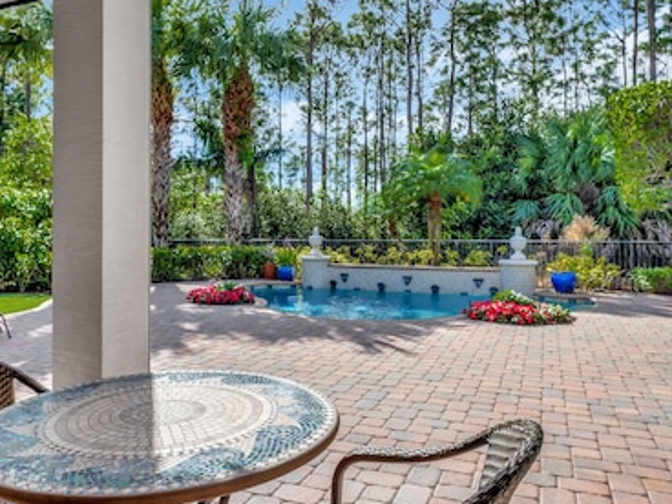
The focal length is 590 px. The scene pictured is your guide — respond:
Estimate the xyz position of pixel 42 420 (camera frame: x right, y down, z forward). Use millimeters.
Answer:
(-790, 451, 1570)

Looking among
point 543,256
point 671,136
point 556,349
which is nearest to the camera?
point 556,349

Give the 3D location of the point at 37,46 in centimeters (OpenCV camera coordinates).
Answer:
(-486, -334, 910)

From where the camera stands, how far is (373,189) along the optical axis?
21.9m

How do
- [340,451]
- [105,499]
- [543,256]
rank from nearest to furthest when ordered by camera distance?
[105,499] < [340,451] < [543,256]

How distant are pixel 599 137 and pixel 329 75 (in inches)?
379

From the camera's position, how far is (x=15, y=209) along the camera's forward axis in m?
10.4

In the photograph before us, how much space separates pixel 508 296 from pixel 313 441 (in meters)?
7.68

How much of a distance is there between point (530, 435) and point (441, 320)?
673 cm

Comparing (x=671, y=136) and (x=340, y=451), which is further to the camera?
(x=671, y=136)

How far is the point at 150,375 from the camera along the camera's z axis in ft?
6.70

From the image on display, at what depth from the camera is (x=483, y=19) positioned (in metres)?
18.9

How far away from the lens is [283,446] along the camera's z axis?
55.2 inches

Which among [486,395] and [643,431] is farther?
[486,395]

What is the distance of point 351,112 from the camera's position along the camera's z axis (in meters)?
21.2

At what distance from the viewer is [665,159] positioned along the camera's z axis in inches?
428

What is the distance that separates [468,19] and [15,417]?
19880 mm

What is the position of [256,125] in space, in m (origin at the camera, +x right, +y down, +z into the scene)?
(-2.78, -4.43, 19.97)

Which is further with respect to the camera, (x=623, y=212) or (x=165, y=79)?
(x=623, y=212)

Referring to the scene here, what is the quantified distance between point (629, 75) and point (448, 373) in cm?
1730

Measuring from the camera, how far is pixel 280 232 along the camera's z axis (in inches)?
686

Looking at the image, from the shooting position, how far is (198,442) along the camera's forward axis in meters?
1.43

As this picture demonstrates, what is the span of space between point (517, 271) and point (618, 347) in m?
4.52
